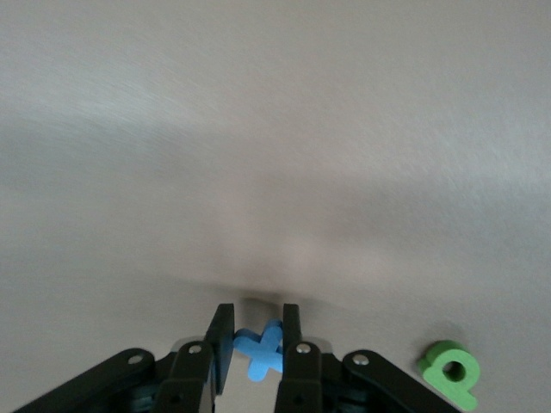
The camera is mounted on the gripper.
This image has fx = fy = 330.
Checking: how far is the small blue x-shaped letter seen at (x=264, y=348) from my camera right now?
Roughly 14.6cm.
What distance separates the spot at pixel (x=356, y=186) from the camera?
Maybe 15.7cm.
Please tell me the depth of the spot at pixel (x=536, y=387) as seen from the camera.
The spot at pixel (x=536, y=387) sits about 16.8cm away.
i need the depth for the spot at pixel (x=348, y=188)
15.7cm from the camera.
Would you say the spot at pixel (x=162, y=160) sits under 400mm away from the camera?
yes
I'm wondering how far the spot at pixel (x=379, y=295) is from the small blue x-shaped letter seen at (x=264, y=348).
~6.1cm
